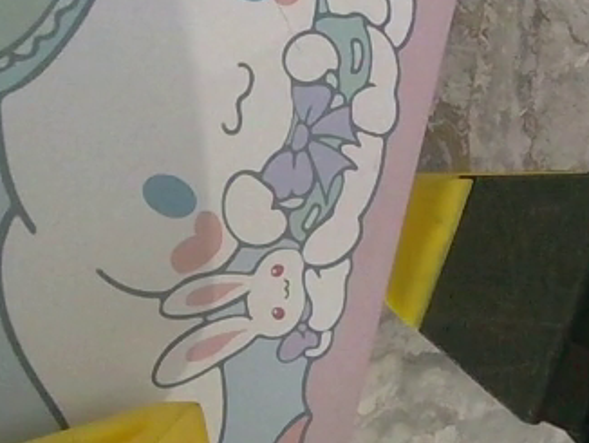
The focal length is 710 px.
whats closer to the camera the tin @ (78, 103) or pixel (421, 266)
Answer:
the tin @ (78, 103)
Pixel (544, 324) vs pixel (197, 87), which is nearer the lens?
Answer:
pixel (197, 87)
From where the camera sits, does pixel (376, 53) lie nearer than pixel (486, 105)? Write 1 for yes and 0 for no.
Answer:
1
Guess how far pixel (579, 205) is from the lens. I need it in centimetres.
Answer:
around 13.3cm
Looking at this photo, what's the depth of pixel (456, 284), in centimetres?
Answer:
around 14.0cm
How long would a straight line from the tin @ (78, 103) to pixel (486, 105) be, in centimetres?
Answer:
around 19.9cm
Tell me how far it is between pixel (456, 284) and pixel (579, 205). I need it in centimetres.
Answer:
around 2.9cm
